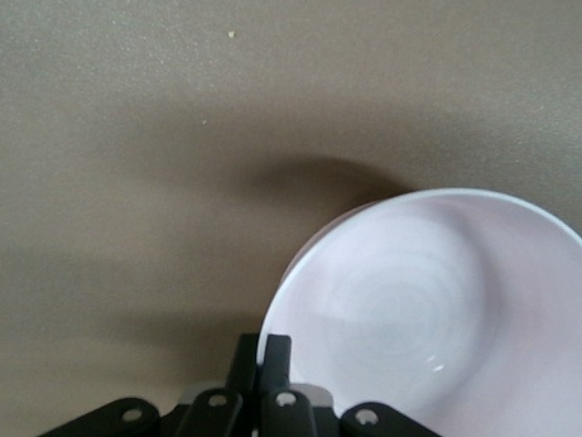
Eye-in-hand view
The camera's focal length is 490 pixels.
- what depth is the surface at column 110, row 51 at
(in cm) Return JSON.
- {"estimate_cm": 16.2}
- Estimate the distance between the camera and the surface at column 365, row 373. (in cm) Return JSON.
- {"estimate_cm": 19.9}
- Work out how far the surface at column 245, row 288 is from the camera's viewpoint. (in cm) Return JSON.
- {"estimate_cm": 18.6}
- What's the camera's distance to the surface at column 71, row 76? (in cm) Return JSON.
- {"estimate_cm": 16.3}
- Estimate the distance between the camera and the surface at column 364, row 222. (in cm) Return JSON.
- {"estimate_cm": 18.2}
